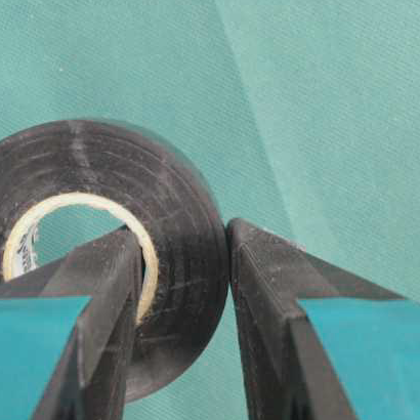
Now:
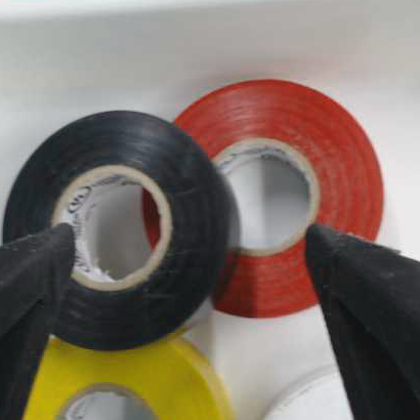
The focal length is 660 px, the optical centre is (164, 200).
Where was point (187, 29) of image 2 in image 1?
out of view
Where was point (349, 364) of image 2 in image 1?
on the gripper
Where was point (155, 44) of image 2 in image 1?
out of view
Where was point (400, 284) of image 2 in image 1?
on the gripper
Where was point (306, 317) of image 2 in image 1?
out of view
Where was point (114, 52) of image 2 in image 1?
out of view
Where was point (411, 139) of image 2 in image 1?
out of view
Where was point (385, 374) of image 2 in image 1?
on the gripper
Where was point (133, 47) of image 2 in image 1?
out of view
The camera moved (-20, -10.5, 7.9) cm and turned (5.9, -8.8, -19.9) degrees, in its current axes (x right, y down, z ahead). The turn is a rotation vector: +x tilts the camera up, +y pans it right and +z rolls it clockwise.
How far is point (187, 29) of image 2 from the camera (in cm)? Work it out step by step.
Match in image 1: out of view, so can't triangulate
Depth by eye ≈ 20.8 cm
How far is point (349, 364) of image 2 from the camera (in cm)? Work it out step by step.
Match in image 1: it moves with the camera, so can't triangulate
Depth by eye ≈ 13.6 cm
